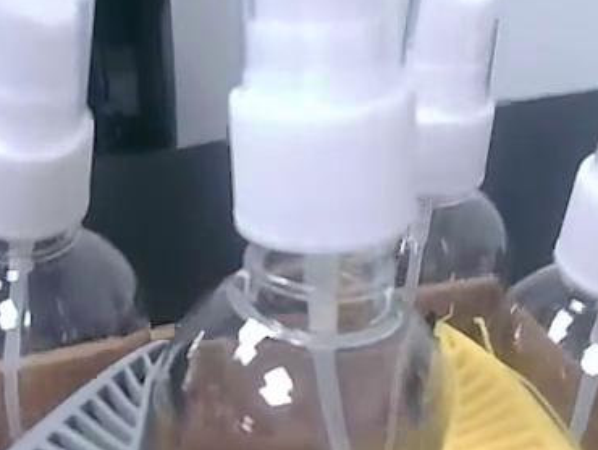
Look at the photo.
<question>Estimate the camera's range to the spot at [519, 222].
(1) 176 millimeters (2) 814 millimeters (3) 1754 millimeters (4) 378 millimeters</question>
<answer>4</answer>
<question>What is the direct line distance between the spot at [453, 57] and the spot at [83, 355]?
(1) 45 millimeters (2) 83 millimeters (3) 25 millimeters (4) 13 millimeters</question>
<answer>2</answer>
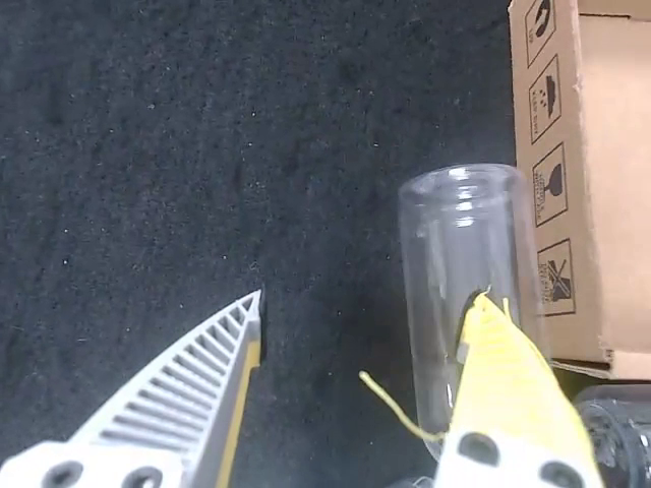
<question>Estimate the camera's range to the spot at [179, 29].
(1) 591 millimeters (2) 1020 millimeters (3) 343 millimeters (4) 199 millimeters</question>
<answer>4</answer>
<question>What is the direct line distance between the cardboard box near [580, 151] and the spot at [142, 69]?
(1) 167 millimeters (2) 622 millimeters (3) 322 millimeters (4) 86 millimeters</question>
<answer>1</answer>
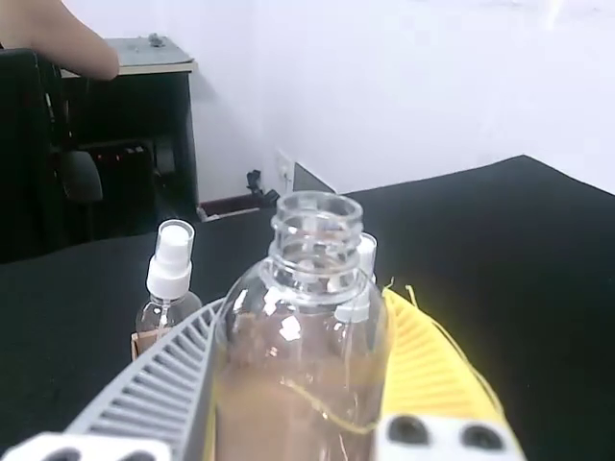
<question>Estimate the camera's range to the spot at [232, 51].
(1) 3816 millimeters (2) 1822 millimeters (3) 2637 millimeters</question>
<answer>2</answer>
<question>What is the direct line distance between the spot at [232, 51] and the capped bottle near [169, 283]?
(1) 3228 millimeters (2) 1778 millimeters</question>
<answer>2</answer>
